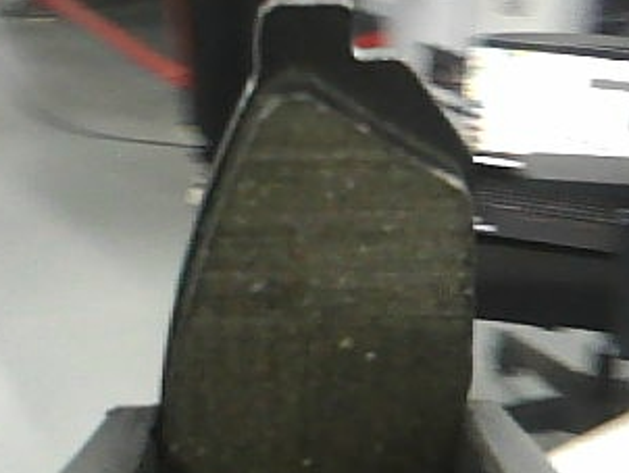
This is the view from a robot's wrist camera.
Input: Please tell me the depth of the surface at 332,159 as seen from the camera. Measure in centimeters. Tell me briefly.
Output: From the viewpoint of this photo, the surface at 332,159 is 11.0 cm away.
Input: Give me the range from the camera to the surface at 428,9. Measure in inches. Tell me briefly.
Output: The surface at 428,9 lies at roughly 90.7 in from the camera.
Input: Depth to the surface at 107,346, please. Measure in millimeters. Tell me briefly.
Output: The camera sees the surface at 107,346 at a depth of 2034 mm.
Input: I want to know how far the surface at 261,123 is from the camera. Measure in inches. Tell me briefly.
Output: The range from the camera to the surface at 261,123 is 4.3 in.
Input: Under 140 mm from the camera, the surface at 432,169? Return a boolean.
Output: true
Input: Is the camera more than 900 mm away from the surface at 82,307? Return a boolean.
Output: true
